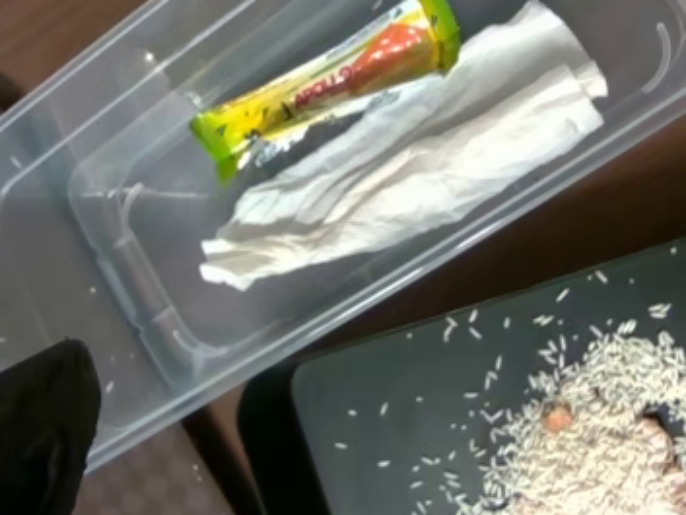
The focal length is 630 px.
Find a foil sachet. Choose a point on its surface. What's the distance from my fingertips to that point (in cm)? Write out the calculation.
Where the fingertips would meet: at (399, 399), depth ≈ 9.5 cm
Foil sachet: at (329, 84), depth ≈ 29.2 cm
Forward = object depth − fingertip depth = 29.2 − 9.5 = 19.7 cm
Right of the fingertips ≈ -3.3 cm
Down from the fingertips ≈ -7.3 cm
Distance = √(forward² + right² + down²) = √(19.7² + (-3.3)² + (-7.3)²) = 21.3 cm
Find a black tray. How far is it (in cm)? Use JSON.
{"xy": [366, 403], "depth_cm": 31.3}
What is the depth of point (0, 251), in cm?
27.0
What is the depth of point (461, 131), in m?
0.278
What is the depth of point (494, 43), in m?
0.285
